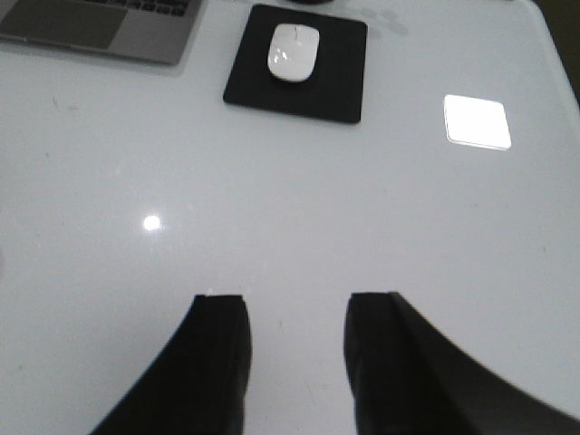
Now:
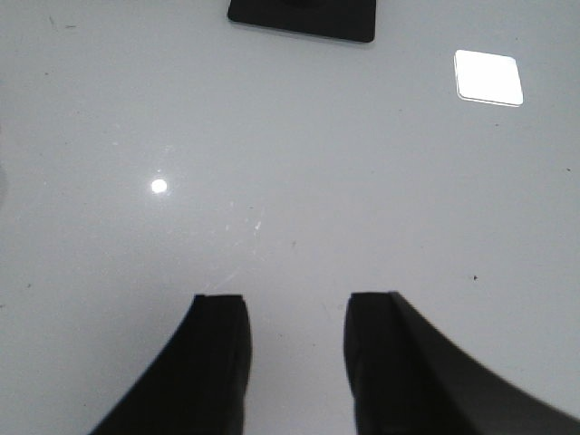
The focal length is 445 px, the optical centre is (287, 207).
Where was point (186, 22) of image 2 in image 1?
[183, 103]
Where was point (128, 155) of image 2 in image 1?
[123, 238]
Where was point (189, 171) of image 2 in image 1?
[183, 254]
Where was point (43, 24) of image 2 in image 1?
[47, 106]
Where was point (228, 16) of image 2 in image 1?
[224, 99]
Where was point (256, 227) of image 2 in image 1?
hidden
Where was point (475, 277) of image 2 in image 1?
hidden
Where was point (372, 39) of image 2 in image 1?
[359, 120]
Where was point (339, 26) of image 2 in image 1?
[328, 108]
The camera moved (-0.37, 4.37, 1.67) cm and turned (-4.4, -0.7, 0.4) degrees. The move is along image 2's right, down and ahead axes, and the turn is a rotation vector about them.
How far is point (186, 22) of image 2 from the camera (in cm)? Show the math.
Same point in image 1: (183, 103)
Lens distortion: small
With the camera's turn undone = (183, 103) rotated by (4.4, 0.7, -0.4) degrees = (186, 67)
Shift in y = 67 − 22 = 45 px
Pixels from centre = 67 − 207 = -140 px
Depth = (focal length × move down − pixels from centre × move ahead) ÷ shift = (445 × 4.37 − (-140) × 1.67) ÷ 45 = (1944.65 − (-233.8)) ÷ 45 = 2178.45 ÷ 45 = 48.4 cm
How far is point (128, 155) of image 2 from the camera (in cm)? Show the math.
Same point in image 1: (123, 238)
Lens distortion: small
With the camera's turn undone = (123, 238) rotated by (4.4, 0.7, -0.4) degrees = (130, 205)
Shift in y = 205 − 155 = 50 px
Pixels from centre = 205 − 207 = -2 px
Depth = (focal length × move down − pixels from centre × move ahead) ÷ shift = (445 × 4.37 − (-2) × 1.67) ÷ 50 = (1944.65 − (-3.34)) ÷ 50 = 1947.99 ÷ 50 = 39.0 cm
